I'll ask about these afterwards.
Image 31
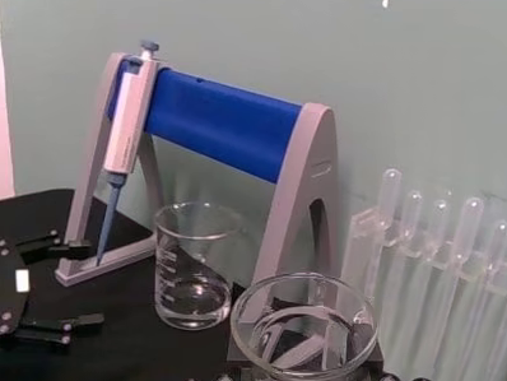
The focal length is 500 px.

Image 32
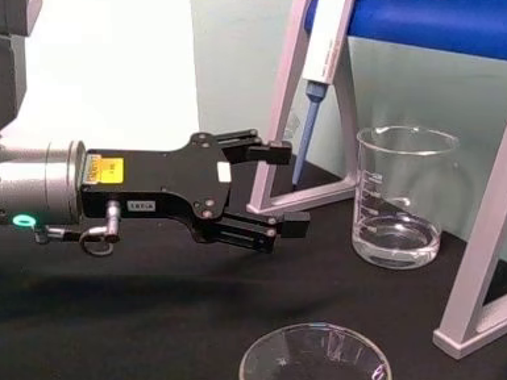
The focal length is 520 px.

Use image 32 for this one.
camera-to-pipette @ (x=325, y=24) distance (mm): 469
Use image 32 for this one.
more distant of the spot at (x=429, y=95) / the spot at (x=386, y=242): spot at (x=429, y=95)
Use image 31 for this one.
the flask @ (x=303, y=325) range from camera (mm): 168
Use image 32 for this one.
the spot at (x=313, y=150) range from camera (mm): 753
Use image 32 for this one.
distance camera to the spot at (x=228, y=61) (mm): 945
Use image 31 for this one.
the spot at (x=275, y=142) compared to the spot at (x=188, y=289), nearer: spot at (x=275, y=142)
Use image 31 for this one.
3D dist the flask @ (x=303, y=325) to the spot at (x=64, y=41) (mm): 792
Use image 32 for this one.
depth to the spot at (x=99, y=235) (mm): 326
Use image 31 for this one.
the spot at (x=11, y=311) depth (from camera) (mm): 367
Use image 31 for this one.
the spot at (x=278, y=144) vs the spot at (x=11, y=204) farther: spot at (x=11, y=204)
